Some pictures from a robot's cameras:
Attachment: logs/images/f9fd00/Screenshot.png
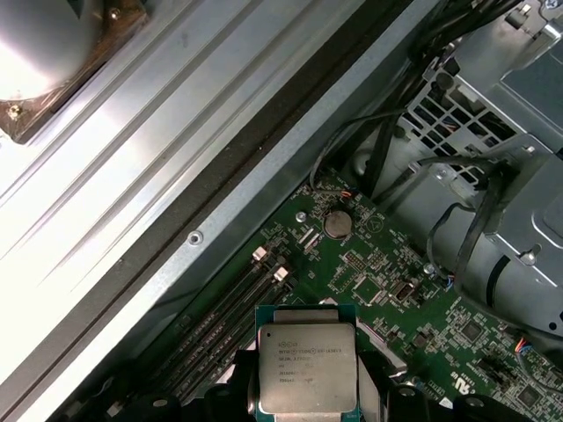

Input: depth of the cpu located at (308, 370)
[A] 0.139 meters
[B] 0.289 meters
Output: [A] 0.139 meters
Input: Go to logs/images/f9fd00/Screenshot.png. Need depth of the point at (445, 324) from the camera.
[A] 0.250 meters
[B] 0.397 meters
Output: [A] 0.250 meters
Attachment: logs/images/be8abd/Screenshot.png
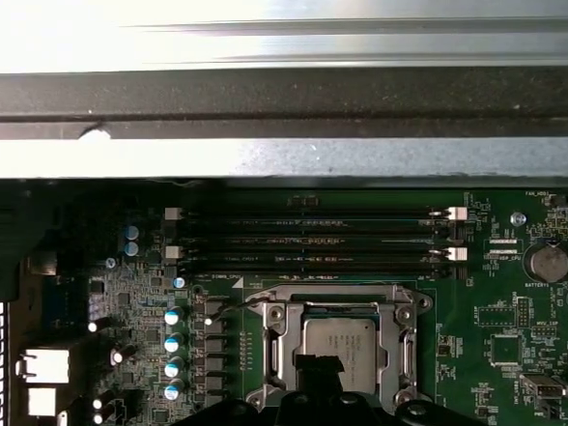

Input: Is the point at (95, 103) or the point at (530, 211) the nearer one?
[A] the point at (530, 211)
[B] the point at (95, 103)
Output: [B] the point at (95, 103)
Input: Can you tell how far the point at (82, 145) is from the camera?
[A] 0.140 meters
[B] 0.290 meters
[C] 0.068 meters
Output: [C] 0.068 meters
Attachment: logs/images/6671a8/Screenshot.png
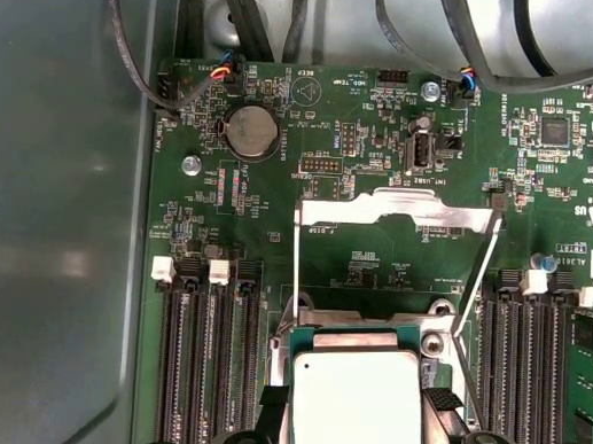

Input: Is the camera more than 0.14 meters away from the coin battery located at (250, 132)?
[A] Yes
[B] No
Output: [A] Yes
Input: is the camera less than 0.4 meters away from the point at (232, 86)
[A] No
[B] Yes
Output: [B] Yes
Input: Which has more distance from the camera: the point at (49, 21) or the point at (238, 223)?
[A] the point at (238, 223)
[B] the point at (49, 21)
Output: [A] the point at (238, 223)
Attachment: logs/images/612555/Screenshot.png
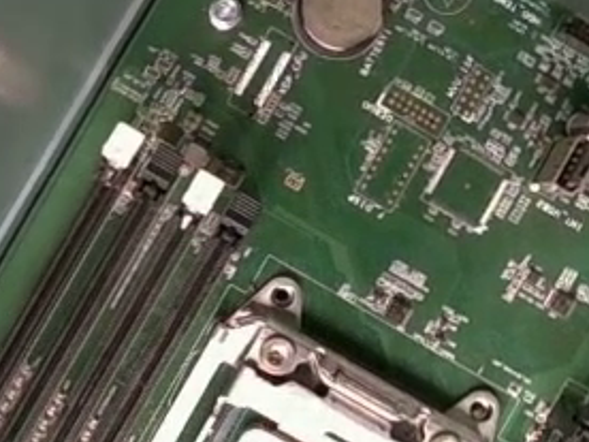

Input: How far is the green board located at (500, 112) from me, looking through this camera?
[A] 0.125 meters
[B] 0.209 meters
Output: [B] 0.209 meters
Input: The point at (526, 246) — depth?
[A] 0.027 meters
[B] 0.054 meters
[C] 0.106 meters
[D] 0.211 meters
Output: [D] 0.211 meters
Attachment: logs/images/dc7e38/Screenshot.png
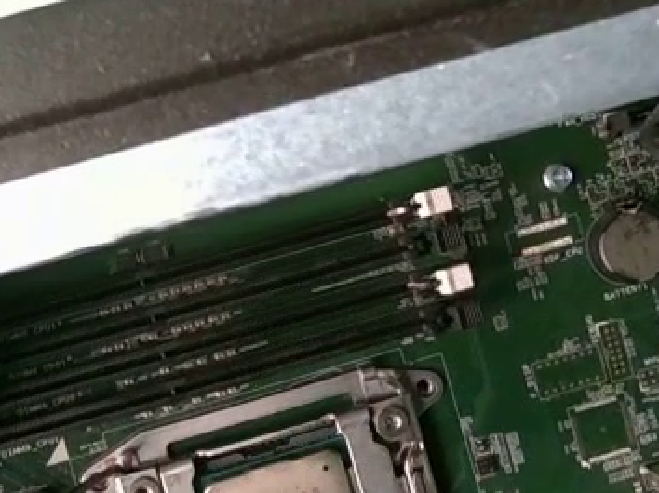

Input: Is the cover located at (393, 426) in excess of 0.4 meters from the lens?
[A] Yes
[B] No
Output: [B] No
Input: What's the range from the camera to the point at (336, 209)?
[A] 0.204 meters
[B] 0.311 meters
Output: [A] 0.204 meters
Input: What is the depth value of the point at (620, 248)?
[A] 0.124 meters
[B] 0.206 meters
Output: [B] 0.206 meters
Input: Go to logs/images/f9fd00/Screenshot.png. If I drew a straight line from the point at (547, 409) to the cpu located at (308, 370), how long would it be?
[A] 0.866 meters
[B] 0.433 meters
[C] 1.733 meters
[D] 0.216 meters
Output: [D] 0.216 meters
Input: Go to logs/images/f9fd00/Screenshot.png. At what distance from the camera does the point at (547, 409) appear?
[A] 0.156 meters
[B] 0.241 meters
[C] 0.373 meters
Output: [B] 0.241 meters
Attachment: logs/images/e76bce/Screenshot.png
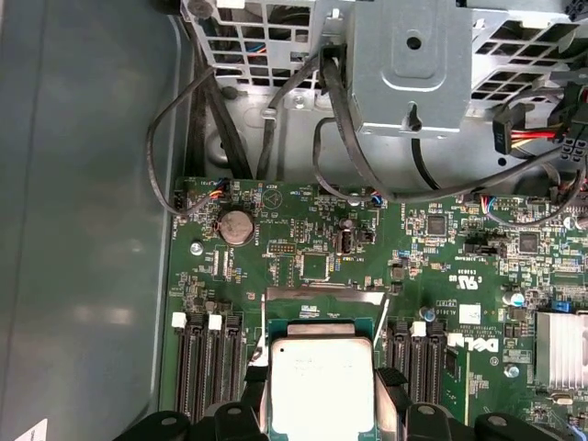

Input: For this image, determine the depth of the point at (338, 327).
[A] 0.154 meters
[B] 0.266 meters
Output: [A] 0.154 meters
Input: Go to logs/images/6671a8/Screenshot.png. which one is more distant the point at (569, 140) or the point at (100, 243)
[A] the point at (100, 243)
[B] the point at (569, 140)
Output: [B] the point at (569, 140)
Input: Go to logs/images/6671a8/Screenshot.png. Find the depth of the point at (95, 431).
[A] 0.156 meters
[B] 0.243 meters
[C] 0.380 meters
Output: [A] 0.156 meters
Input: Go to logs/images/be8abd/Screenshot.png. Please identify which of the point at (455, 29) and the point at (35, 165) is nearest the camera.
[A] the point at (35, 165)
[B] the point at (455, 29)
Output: [A] the point at (35, 165)
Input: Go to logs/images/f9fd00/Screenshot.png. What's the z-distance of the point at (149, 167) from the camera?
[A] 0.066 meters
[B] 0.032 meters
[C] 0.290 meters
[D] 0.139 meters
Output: [C] 0.290 meters
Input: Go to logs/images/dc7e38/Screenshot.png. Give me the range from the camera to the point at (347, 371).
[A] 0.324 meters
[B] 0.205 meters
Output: [B] 0.205 meters
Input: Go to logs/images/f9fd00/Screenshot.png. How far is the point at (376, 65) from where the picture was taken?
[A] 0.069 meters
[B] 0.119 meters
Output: [B] 0.119 meters
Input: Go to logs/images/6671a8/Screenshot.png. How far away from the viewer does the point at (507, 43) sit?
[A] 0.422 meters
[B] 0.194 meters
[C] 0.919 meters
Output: [B] 0.194 meters
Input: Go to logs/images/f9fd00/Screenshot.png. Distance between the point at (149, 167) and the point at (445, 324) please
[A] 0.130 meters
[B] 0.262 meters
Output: [B] 0.262 meters
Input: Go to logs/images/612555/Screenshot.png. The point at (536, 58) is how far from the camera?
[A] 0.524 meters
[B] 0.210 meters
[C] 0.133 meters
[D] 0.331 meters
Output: [B] 0.210 meters
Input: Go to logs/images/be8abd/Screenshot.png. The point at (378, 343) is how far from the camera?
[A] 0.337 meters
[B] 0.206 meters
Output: [B] 0.206 meters
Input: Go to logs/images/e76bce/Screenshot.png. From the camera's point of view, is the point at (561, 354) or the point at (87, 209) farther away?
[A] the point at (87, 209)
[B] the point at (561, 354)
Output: [B] the point at (561, 354)
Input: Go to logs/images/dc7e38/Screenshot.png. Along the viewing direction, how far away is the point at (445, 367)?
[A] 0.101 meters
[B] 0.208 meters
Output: [B] 0.208 meters
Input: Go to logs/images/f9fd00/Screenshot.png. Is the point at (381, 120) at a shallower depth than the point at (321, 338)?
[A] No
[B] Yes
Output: [A] No
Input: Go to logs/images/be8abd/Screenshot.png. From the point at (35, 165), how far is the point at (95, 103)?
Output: 0.016 meters
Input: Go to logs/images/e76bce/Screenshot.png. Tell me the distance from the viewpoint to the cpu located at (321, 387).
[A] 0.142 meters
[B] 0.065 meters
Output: [A] 0.142 meters
